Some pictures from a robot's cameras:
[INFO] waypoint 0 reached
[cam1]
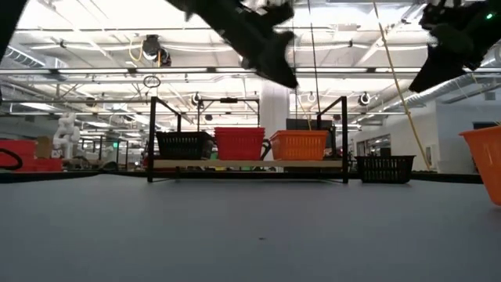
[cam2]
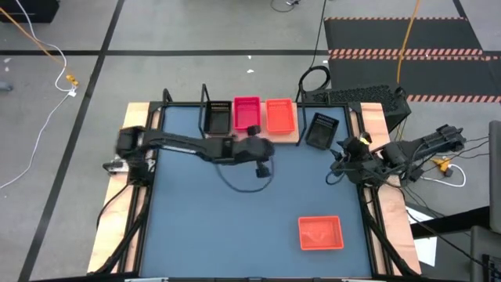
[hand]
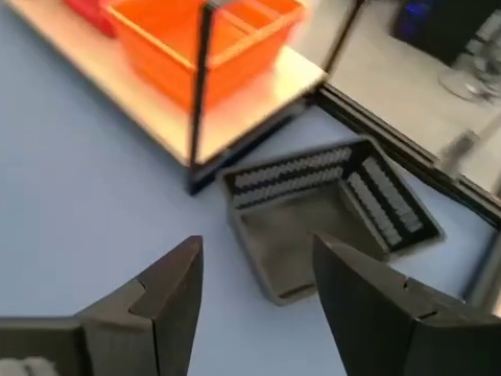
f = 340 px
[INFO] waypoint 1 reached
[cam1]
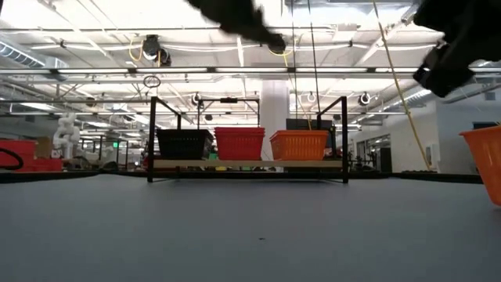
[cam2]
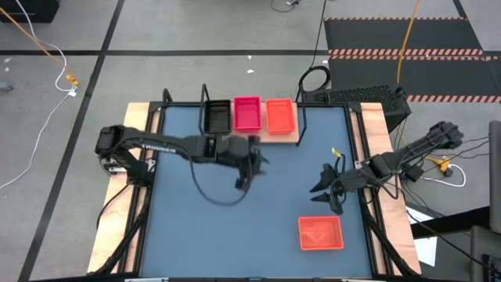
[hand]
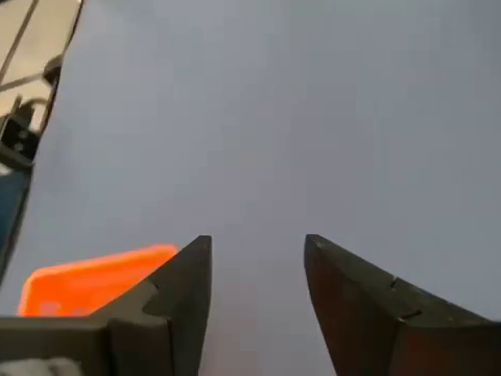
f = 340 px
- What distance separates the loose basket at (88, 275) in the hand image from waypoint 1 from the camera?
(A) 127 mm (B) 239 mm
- (B) 239 mm
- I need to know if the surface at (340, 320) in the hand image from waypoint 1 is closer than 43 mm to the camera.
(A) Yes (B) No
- (B) No
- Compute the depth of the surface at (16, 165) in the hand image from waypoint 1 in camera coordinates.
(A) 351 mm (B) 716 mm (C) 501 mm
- (A) 351 mm
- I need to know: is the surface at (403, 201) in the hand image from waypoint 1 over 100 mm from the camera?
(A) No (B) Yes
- (B) Yes
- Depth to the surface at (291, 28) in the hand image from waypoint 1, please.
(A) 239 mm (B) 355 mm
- (B) 355 mm
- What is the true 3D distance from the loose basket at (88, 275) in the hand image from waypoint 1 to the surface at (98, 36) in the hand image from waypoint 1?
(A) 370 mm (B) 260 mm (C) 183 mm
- (A) 370 mm
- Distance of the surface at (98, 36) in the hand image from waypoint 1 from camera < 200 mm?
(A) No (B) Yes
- (A) No
